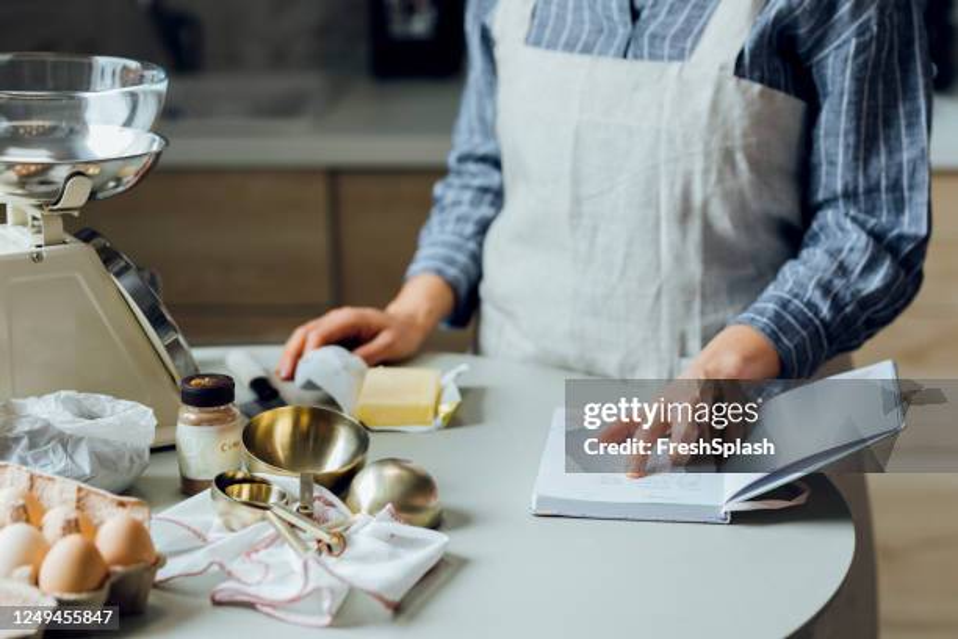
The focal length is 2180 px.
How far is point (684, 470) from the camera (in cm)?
190.3
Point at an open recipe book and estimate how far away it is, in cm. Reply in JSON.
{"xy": [736, 487], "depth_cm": 182.8}
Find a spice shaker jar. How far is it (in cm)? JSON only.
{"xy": [207, 431], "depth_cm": 184.2}
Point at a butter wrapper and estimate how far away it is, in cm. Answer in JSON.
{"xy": [351, 378], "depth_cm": 210.0}
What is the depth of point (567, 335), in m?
2.31
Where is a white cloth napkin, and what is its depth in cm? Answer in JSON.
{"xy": [290, 574], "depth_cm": 169.0}
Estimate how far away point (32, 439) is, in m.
1.82
